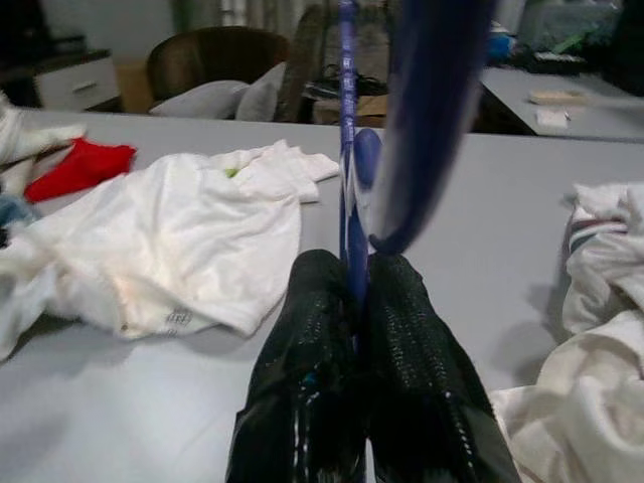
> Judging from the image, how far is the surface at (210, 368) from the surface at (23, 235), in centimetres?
17.3 cm.
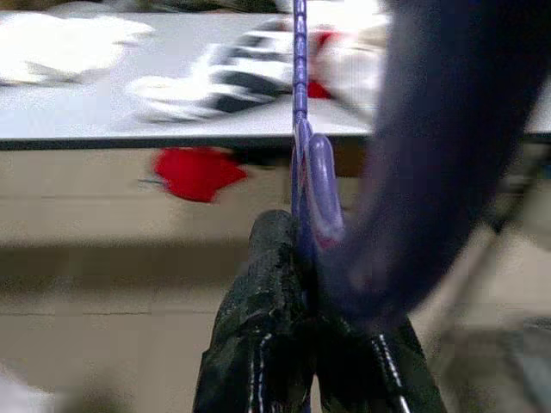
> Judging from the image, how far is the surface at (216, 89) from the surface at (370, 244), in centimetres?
36.3 cm.
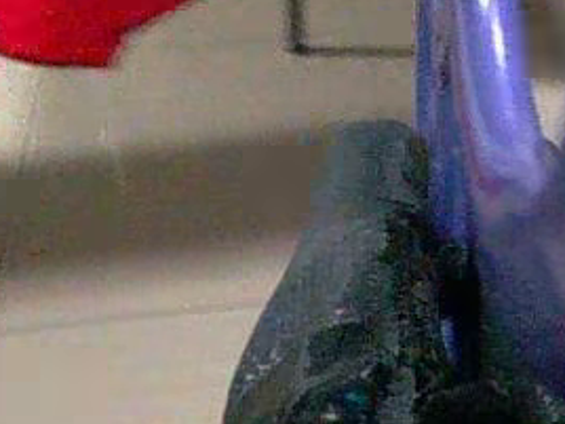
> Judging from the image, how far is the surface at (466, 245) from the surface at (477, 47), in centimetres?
1.7 cm.
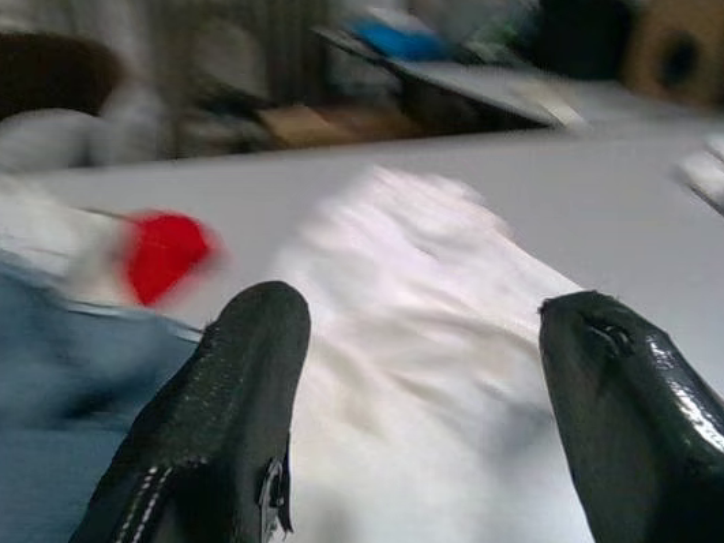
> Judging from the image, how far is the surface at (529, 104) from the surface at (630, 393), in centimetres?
105.5 cm.
